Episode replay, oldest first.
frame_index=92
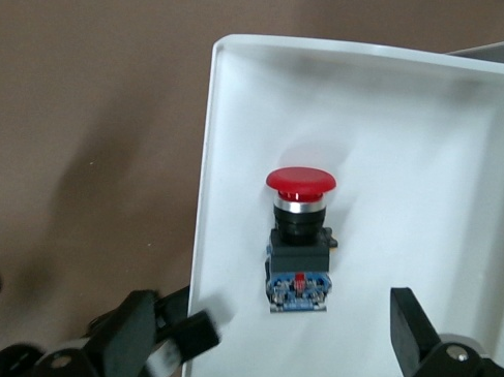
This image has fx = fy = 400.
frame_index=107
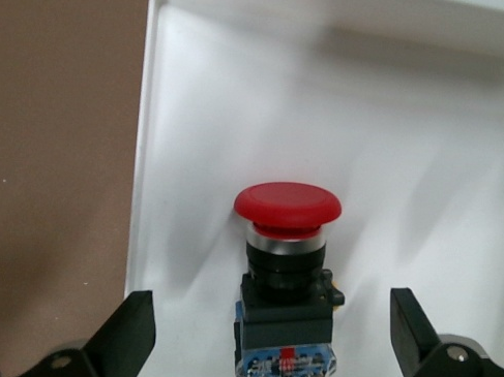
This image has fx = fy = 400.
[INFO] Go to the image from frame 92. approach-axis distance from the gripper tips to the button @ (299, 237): 6 cm
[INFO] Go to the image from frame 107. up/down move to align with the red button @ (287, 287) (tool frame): 1 cm up
